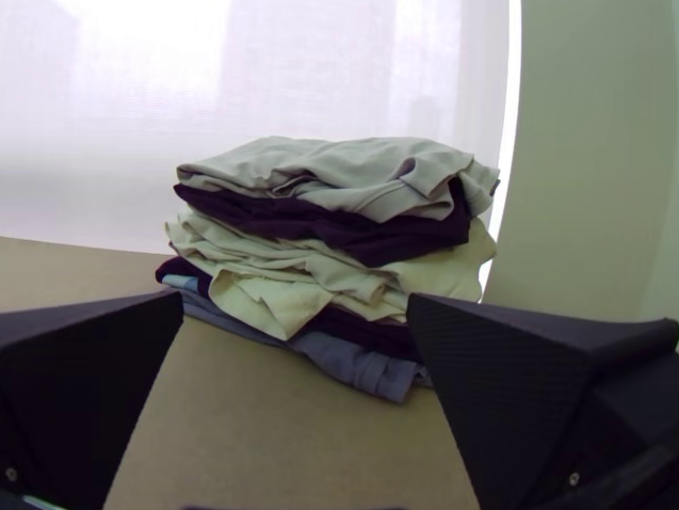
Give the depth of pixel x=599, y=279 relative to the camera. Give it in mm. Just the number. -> 529
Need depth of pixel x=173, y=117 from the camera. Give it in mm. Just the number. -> 515
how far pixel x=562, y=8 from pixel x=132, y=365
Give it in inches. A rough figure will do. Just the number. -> 32
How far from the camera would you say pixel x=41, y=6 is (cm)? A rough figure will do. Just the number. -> 37
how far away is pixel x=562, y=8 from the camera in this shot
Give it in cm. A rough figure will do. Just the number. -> 50
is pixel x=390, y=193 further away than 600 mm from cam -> No.
